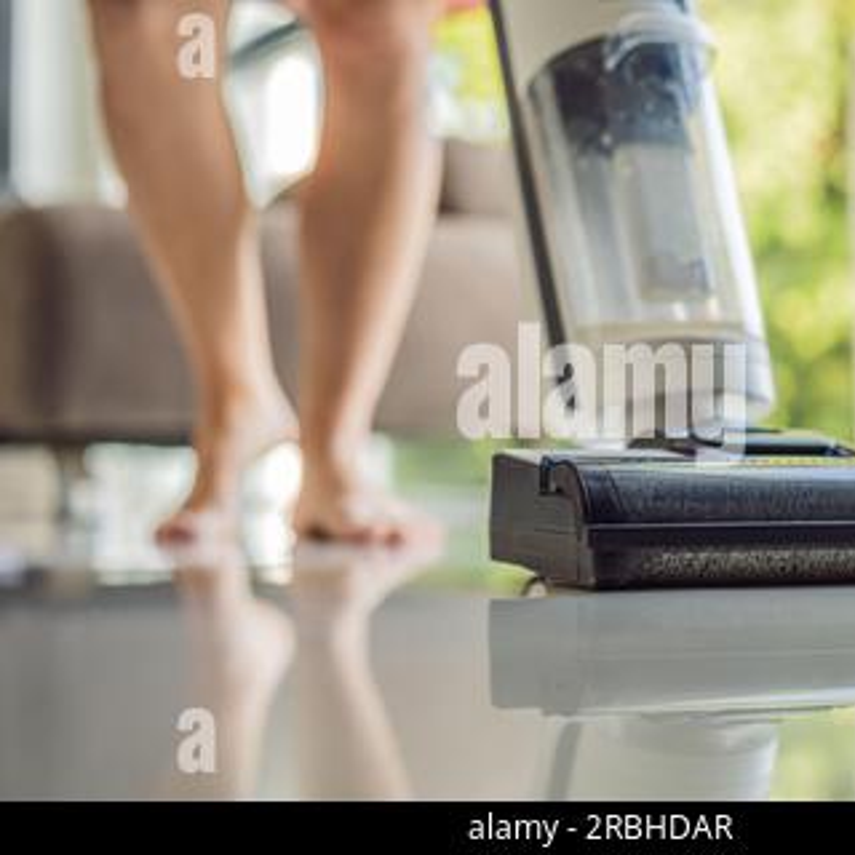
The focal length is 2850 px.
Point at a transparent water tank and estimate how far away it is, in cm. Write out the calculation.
Pixel: (647, 199)
Edges: (605, 38), (701, 391)
Size in the image = sqrt((701 - 605)^2 + (391 - 38)^2) = 366 px
Actual size: about 18.0 cm
Depth = focal length * actual size / size in the image = 2850 * 18.0 / 366 = 140.2 cm
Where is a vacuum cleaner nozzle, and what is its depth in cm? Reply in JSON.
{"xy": [792, 519], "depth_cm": 122.5}
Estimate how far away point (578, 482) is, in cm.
121.0
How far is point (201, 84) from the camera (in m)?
1.692
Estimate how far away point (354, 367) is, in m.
1.697
